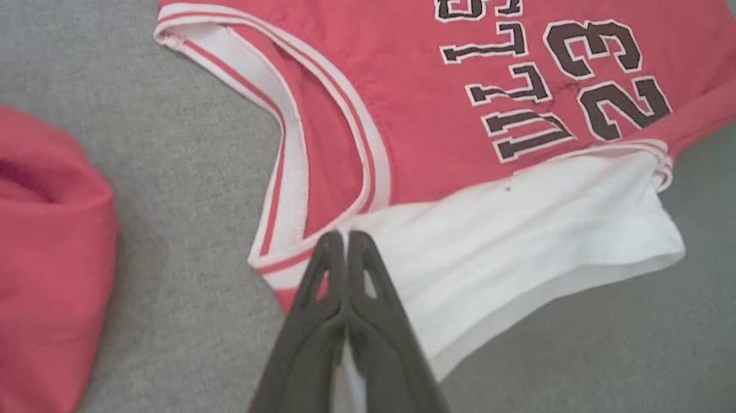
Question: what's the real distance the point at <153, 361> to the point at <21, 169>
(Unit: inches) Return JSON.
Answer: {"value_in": 3.4}

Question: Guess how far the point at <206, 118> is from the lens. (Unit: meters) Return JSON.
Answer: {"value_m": 0.194}

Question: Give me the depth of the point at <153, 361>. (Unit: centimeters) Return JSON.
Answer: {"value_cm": 15.9}

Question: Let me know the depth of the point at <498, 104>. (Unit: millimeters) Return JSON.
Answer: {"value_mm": 244}

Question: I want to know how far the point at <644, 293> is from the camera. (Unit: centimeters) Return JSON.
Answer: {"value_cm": 24.9}

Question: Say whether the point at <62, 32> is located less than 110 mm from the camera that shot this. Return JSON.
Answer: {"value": false}

